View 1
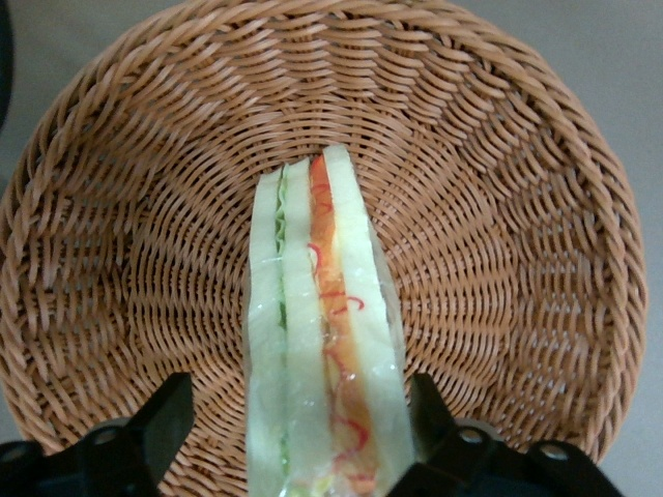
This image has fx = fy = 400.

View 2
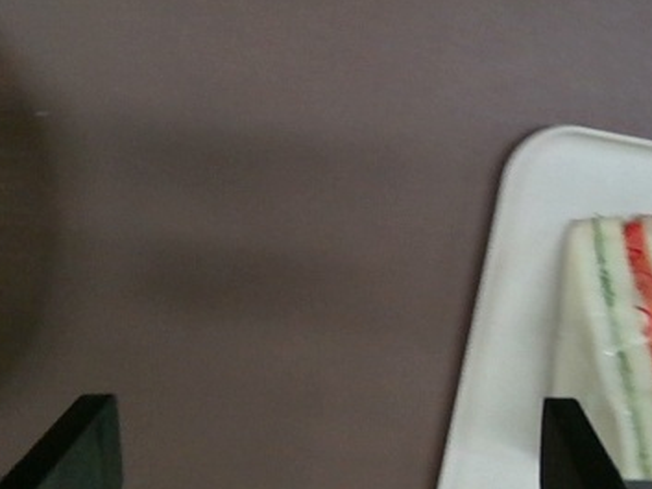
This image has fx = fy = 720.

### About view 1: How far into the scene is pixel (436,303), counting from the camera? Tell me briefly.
Roughly 21.7 centimetres from the viewpoint.

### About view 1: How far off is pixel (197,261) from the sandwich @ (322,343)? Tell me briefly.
My estimate is 11.6 centimetres.

